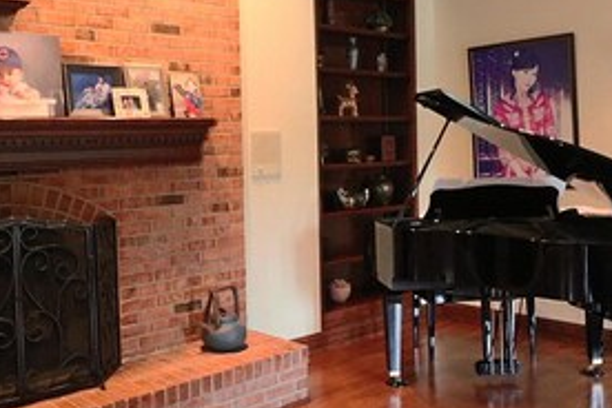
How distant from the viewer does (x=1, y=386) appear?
3.23m

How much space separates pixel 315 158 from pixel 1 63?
7.43 feet

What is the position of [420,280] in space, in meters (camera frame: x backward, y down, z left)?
(-4.05, 0.40, -0.60)

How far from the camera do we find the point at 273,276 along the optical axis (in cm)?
474

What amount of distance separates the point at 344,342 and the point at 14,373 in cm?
250

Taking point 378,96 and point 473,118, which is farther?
point 378,96

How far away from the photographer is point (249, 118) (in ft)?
14.9

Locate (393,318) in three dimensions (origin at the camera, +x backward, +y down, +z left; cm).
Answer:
(-432, 63, -48)

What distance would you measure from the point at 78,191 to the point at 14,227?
0.44m

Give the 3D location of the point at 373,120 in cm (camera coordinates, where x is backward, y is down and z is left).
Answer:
(-553, -61, -49)

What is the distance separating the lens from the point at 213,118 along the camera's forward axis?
402 centimetres

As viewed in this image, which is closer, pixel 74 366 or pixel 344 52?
pixel 74 366

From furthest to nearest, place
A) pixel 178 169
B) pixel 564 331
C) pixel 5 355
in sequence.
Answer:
pixel 564 331 > pixel 178 169 > pixel 5 355

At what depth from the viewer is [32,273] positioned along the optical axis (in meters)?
3.32

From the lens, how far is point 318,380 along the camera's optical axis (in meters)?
4.43

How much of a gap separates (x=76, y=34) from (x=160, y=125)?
1.95ft

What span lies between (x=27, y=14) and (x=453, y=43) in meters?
3.43

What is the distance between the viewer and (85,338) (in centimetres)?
352

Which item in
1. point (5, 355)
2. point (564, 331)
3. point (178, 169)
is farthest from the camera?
point (564, 331)

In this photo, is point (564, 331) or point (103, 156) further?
point (564, 331)

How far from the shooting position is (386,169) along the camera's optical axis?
5.79 meters

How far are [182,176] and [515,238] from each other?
1.73m

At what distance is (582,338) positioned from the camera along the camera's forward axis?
520cm
